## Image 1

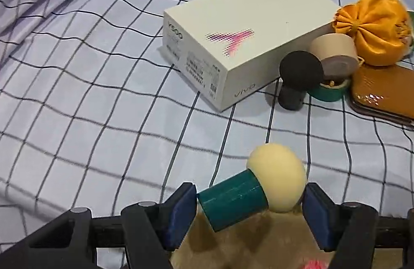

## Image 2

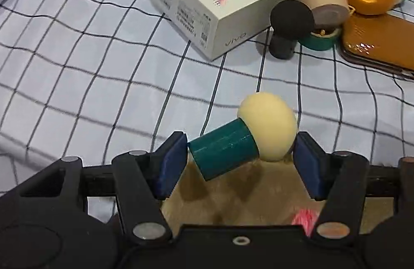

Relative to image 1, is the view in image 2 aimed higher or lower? lower
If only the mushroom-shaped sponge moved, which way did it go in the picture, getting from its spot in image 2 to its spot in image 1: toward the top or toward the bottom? toward the bottom
